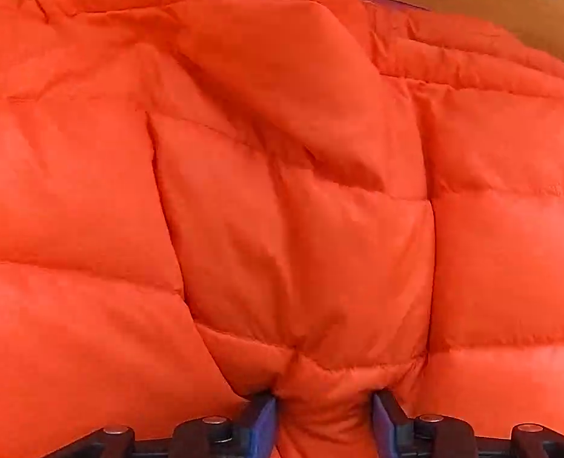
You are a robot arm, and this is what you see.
> Need depth of the orange padded garment at (305, 213) from the camera. Give it in mm.
132 mm
> How far away does the wooden drawers at (541, 14) sit from the point where this was shot? Give it in mm.
262 mm
> The wooden drawers at (541, 14) and the orange padded garment at (305, 213): distance? Give it in mm.
269 mm
